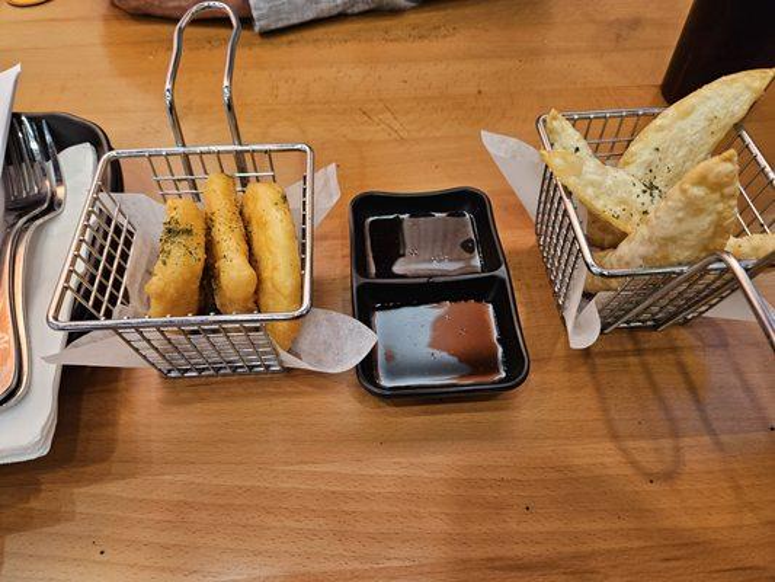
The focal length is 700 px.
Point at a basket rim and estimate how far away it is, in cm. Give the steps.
Location: (181, 320)
Edges: (50, 303), (311, 198)
Apparent size = √((311 - 50)² + (303 - 198)²) = 281 px
True size ≈ 11.9 cm
Depth = focal length × true size / apparent size = 700 × 11.9 / 281 = 29.6 cm
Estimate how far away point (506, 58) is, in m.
0.540
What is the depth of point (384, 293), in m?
0.376
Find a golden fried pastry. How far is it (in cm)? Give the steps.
Location: (274, 256)
Edges: (263, 182), (288, 348)
Apparent size = √((288 - 263)² + (348 - 182)²) = 168 px
True size ≈ 8.0 cm
Depth = focal length × true size / apparent size = 700 × 8.0 / 168 = 33.3 cm
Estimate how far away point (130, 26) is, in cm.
56.2
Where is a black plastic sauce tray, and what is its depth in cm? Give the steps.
Location: (434, 296)
Edges: (402, 194), (464, 393)
Apparent size = √((464 - 402)² + (393 - 194)²) = 208 px
True size ≈ 11.2 cm
Depth = focal length × true size / apparent size = 700 × 11.2 / 208 = 37.7 cm
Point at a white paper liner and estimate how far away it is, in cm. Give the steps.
Location: (316, 328)
Edges: (48, 357), (371, 331)
Apparent size = √((371 - 48)² + (357 - 331)²) = 324 px
True size ≈ 15.9 cm
Depth = focal length × true size / apparent size = 700 × 15.9 / 324 = 34.4 cm
